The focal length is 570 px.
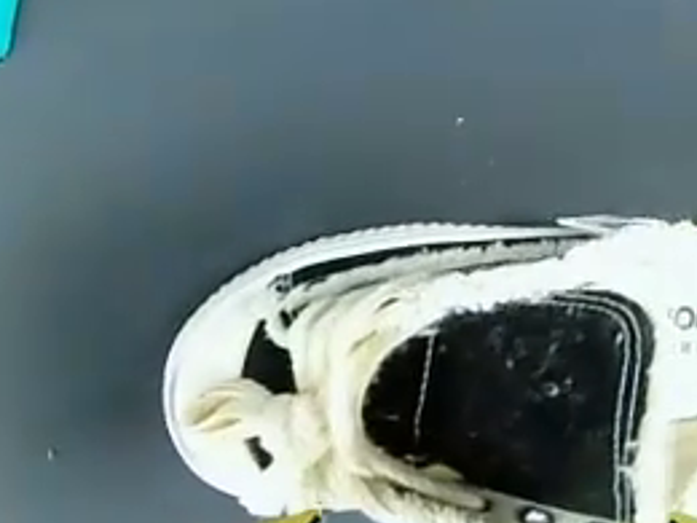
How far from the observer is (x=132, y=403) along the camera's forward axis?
258 millimetres

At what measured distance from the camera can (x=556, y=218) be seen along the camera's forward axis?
0.689 feet

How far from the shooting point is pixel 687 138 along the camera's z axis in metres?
0.20

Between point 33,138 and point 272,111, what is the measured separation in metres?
0.15

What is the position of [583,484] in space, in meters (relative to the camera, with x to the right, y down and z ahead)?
(0.053, 0.052, 0.117)

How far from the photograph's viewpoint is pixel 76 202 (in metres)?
0.27

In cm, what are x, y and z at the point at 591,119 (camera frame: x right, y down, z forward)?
(9.4, -5.9, 20.7)

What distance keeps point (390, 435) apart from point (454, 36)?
0.534ft

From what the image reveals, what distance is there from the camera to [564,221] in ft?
0.68

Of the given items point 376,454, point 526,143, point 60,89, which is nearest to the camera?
point 376,454

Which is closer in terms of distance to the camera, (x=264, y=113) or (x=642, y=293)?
(x=642, y=293)

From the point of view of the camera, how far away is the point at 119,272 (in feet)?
0.85

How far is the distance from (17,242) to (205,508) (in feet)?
0.57

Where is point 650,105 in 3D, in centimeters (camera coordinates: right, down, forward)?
(11.8, -6.7, 20.1)

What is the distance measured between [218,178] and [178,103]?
0.147ft

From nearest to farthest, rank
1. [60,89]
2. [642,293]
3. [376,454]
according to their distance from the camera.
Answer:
[642,293] → [376,454] → [60,89]

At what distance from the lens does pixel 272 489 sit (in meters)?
0.18

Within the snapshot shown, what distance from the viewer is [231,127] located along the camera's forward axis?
0.24 metres

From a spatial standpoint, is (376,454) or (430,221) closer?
(376,454)

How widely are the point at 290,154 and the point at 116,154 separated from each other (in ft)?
0.31

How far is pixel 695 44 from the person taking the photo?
7.70 inches

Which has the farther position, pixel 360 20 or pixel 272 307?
pixel 360 20

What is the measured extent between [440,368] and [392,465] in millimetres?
29
